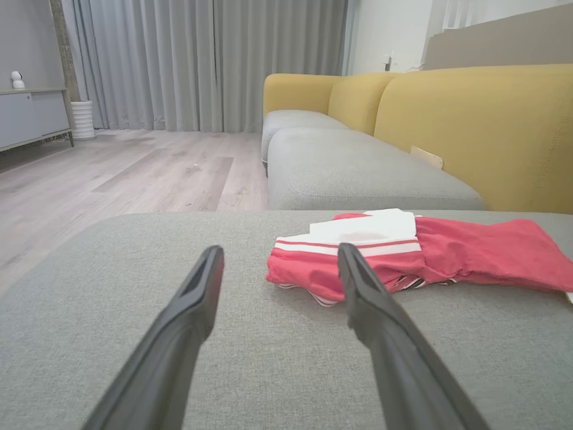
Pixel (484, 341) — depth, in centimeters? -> 26.6
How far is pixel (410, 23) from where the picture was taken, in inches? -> 78.3
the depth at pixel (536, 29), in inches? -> 41.6
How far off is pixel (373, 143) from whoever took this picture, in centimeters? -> 130.0
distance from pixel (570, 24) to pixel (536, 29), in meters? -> 0.147
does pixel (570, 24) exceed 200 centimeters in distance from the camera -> no
